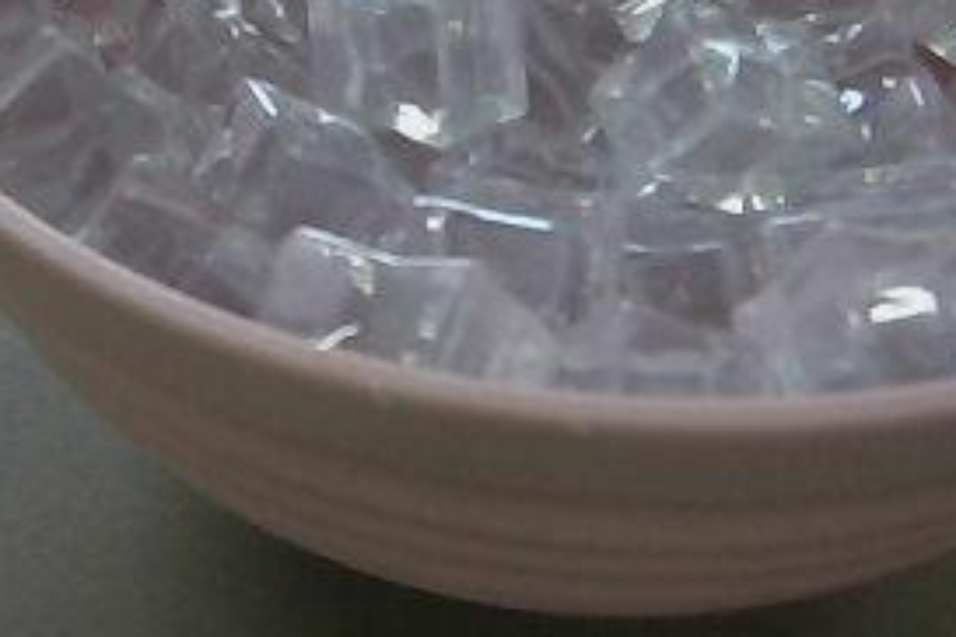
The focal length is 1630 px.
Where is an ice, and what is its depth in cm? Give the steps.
Location: (414, 36)
Endpoints: (309, 50), (520, 50)
Apparent size = 520 - 309 = 211 px
Actual size ≈ 2.9 cm
Depth = focal length × actual size / apparent size = 1630 × 2.9 / 211 = 22.4 cm
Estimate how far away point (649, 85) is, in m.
0.22
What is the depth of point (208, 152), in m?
0.21
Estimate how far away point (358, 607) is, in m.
0.23
